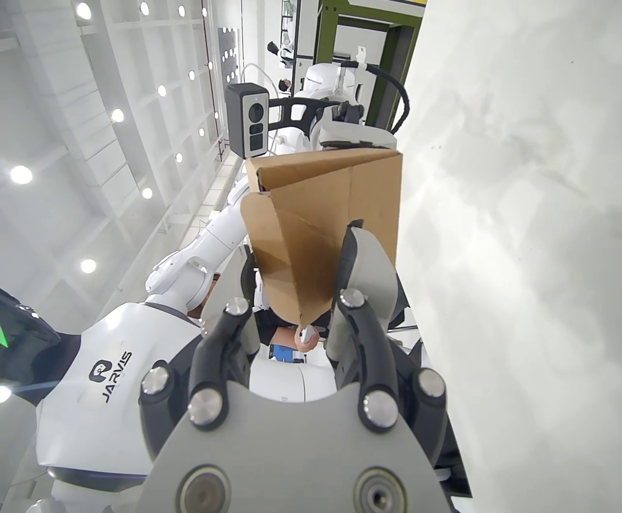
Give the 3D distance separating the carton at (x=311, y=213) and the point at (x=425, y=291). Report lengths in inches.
14.3 in.
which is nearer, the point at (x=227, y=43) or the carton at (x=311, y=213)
The carton at (x=311, y=213).
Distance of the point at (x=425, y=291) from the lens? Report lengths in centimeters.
40.0 cm.
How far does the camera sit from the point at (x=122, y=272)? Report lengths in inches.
165.2 in.
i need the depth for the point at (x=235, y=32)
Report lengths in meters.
5.345 m.
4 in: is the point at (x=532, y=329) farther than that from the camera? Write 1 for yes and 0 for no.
1
